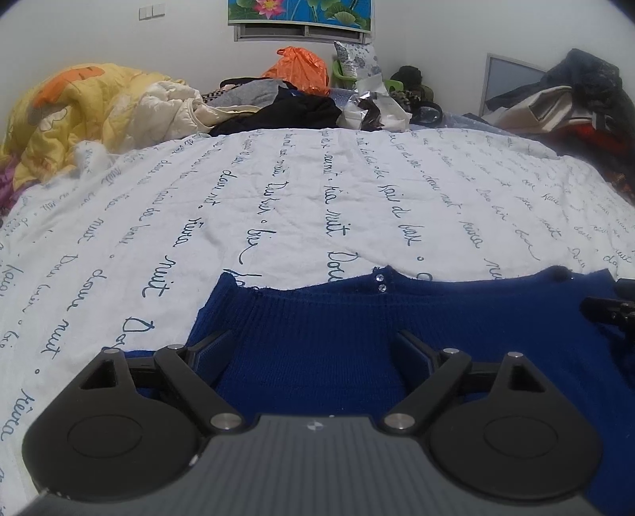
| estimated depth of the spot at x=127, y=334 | 6.0 inches. |
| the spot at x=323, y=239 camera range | 9.2 inches. |
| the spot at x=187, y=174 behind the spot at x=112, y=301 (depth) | 7.1 inches. |
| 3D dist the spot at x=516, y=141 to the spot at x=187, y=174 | 29.3 inches. |
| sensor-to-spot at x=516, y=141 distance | 22.6 inches. |
